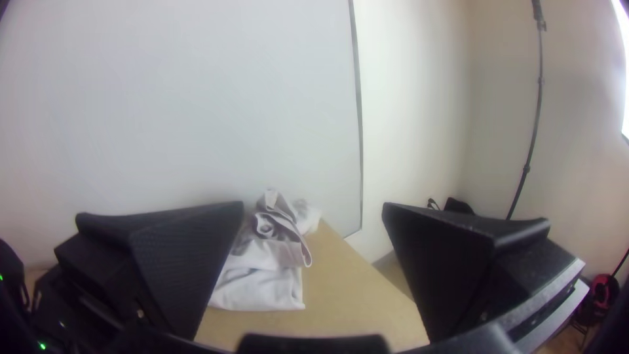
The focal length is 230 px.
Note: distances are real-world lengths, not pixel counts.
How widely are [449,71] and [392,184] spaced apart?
2.218ft

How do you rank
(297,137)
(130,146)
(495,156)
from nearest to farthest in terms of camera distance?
(130,146)
(297,137)
(495,156)

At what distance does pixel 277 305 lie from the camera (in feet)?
0.940

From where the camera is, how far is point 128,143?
1.451ft

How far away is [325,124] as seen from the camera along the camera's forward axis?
0.725 m

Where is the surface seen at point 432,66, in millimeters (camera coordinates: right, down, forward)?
(560, -398, 914)

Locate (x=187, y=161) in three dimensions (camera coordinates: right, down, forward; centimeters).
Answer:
(-35.0, 3.1, 54.5)

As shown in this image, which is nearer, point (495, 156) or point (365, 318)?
point (365, 318)

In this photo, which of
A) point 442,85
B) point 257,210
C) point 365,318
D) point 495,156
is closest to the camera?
point 365,318

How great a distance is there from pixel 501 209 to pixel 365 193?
1102mm

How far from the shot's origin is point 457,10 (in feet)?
3.009

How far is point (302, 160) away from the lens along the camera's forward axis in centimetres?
72.3

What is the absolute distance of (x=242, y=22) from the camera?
0.505 meters

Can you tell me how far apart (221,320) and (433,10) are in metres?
1.329

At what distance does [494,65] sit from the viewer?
37.99 inches

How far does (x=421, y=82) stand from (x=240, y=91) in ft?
2.530

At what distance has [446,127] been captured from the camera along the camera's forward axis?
3.628 ft

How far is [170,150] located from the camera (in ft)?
1.685

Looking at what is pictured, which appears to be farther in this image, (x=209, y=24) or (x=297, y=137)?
(x=297, y=137)

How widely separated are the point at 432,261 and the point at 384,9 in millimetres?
878

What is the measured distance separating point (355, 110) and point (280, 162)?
313 mm

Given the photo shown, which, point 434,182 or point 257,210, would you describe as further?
point 434,182

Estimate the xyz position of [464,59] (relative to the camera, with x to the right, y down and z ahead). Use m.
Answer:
(0.889, -0.542, 1.046)
